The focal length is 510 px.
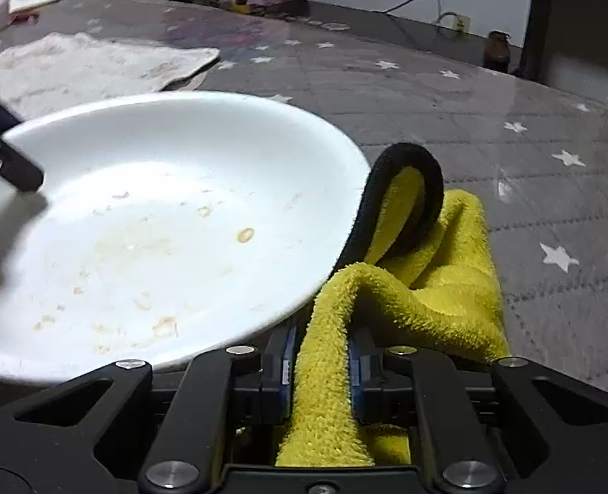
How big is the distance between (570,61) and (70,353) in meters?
2.156

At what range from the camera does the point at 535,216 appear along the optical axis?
0.920ft

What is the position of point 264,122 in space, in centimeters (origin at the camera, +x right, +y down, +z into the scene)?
(-2.3, -7.0, 28.2)

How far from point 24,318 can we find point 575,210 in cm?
30.9

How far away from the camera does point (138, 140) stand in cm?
29.4

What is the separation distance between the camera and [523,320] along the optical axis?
212 millimetres

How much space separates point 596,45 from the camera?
1686mm

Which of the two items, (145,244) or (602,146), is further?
(602,146)

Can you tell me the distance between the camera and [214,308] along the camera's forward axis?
207 mm

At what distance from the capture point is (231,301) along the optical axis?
0.208 metres

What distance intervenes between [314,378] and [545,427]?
54mm

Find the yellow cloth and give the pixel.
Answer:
[430,288]

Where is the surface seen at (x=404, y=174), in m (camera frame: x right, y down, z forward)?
(0.032, -0.023, 0.158)

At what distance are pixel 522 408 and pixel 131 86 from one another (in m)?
0.444

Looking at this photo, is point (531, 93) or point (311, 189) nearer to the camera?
point (311, 189)

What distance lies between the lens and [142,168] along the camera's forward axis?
0.293 m

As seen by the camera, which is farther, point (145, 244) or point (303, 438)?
point (145, 244)

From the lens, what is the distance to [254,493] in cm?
5.6
